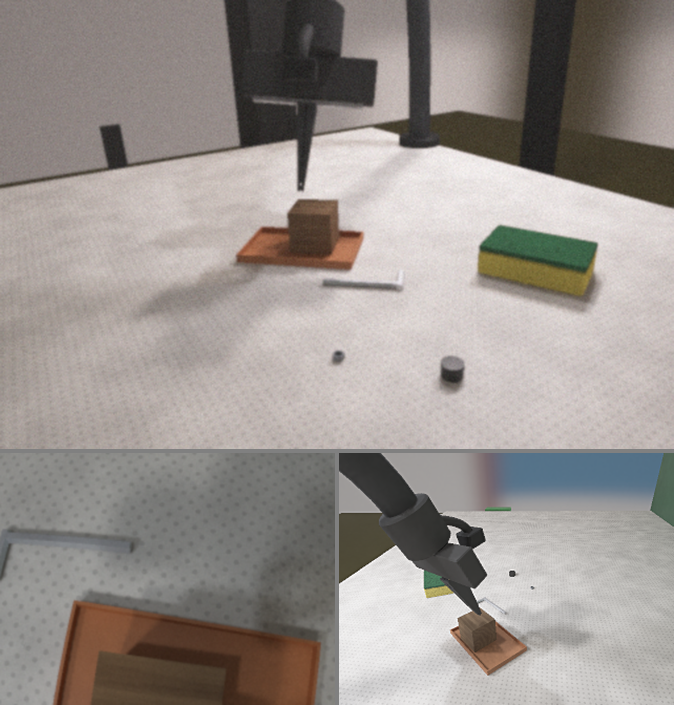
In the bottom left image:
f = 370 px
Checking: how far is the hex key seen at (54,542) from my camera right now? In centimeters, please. 21.7 cm
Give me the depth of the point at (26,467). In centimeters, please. 24.3 cm
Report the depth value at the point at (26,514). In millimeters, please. 231 mm
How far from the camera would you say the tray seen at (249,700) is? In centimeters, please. 19.0 cm
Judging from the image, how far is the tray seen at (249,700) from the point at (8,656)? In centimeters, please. 14.2 cm
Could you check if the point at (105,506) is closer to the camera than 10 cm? no
